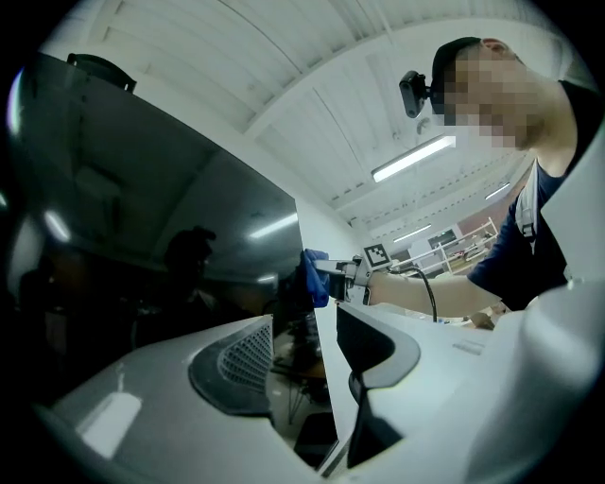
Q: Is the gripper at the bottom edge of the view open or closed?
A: Open
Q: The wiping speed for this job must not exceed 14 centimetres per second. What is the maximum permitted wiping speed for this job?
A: 14 centimetres per second
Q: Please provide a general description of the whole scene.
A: A person wearing a dark cap with a device mounted on the front stands indoors beside a large, glossy black panel. A blue cloth is held against the edge of the panel by a device at the person's hand. Bright strip lights hang from a pale ceiling, and gripper fingers with dark pads occupy the foreground.
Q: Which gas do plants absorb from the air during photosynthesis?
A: Plants absorb carbon dioxide during photosynthesis.
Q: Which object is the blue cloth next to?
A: The large, glossy black screen
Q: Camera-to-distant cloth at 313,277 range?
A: about 0.31 m
